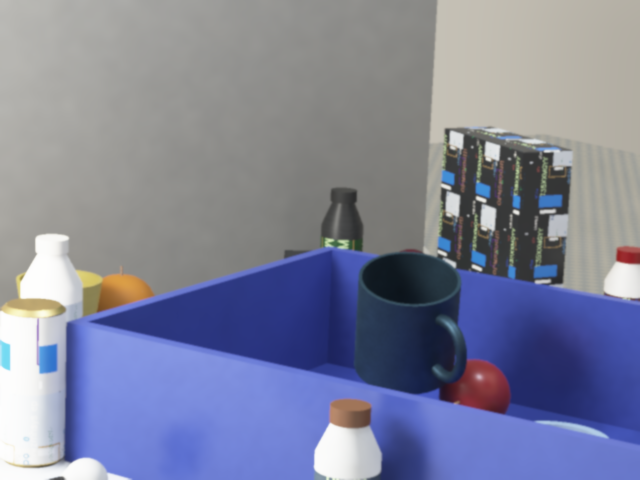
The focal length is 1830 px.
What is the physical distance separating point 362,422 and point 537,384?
44.3cm

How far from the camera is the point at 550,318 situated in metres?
1.69

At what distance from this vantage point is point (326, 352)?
1.83 meters

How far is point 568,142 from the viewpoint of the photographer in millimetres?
7803

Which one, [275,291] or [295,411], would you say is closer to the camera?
[295,411]

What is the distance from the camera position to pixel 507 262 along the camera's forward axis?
1.93 m

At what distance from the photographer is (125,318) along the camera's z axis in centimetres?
154.8

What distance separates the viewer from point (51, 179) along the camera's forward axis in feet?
6.35

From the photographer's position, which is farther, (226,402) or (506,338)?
(506,338)

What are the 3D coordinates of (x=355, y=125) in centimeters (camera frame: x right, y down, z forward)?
(4.2, -13.6, 217.5)

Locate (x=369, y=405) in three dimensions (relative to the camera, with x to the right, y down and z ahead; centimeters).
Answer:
(3.6, 11.9, 131.5)

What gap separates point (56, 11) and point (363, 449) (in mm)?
773

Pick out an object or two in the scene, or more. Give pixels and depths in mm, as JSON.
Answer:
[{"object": "bottle", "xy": [348, 444], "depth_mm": 1302}, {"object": "mug", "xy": [409, 331], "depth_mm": 1562}]

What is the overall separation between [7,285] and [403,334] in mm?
542

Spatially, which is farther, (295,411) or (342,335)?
(342,335)

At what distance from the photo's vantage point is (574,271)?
5364 mm

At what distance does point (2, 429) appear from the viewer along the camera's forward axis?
4.940 ft

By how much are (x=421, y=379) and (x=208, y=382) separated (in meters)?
0.24
